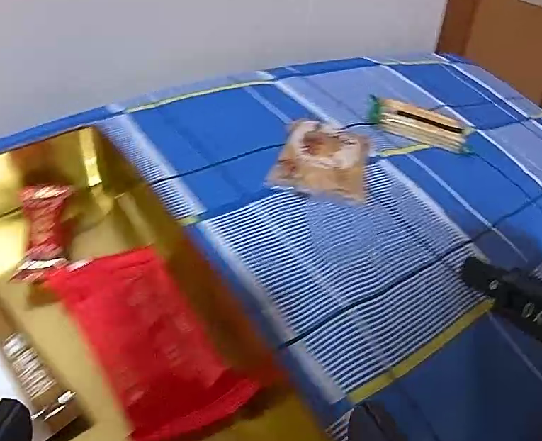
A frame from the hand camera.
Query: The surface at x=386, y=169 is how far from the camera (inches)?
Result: 14.5
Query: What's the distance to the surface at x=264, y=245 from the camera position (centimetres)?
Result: 28.1
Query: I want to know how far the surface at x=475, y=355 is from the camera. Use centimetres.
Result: 23.9
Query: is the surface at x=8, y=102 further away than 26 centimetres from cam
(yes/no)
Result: yes
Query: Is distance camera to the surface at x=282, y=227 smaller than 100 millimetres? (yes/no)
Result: no
